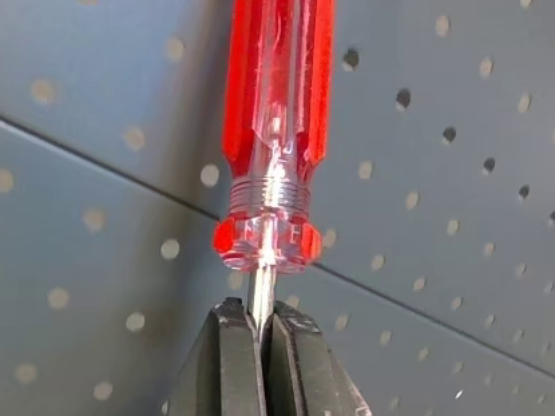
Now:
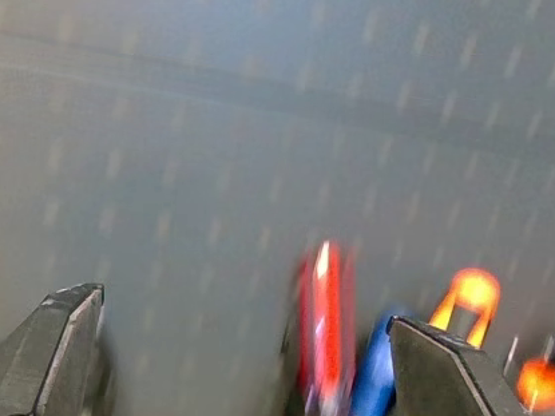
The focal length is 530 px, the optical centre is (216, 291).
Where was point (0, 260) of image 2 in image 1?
out of view
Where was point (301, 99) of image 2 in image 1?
[110, 184]
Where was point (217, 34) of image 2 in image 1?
out of view
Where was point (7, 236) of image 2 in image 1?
out of view
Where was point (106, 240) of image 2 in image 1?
out of view
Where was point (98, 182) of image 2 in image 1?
out of view
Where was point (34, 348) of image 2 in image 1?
on the gripper
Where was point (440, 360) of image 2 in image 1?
on the gripper
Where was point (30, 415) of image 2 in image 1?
on the gripper
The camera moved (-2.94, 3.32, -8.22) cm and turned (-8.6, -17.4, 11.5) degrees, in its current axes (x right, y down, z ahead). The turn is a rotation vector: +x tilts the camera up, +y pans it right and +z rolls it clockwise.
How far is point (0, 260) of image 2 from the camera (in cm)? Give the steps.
Same point in image 1: out of view, so can't triangulate
Depth ~ 23.0 cm
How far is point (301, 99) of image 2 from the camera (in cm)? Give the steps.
Same point in image 1: (110, 184)
Lens distortion: small
With the camera's turn undone = (110, 184) rotated by (8.6, 17.4, -11.5) degrees = (243, 109)
Shift in x = 243 - 301 = -58 px
Pixels from centre = 243 - 216 = 27 px
Depth = (focal length * move right - pixels from centre * move ahead) / shift = (530 * (-2.94) - 27 * (-8.22)) / (-58) = (-1558.2 - (-221.94)) / (-58) = -1336.26 / (-58) = 23.0 cm
